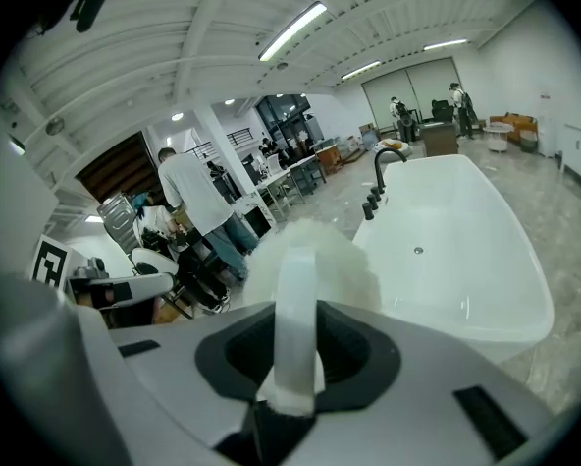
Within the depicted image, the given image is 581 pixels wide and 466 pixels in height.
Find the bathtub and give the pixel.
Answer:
(453,242)

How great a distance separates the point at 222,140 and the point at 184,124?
5.597 metres

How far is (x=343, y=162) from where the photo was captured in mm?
4297

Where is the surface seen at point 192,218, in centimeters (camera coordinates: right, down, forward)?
(-95.7, -13.6, 131.9)

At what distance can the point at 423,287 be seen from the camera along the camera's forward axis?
2.138ft

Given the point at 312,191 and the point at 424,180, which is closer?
the point at 424,180

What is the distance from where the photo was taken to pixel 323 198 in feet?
9.226

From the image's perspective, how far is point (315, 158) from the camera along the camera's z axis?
335.6 centimetres

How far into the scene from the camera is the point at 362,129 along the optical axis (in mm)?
4554

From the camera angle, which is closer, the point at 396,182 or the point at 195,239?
the point at 396,182

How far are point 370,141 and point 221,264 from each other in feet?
19.491

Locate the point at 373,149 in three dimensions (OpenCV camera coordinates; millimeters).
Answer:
(2049, -2076, 3096)

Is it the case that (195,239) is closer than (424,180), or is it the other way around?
(424,180)

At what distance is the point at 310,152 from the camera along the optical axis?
241.78 inches

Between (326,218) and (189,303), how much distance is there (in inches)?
96.83

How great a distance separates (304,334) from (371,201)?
2.631 feet

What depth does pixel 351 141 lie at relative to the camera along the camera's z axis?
16.329ft

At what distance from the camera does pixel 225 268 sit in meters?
2.253
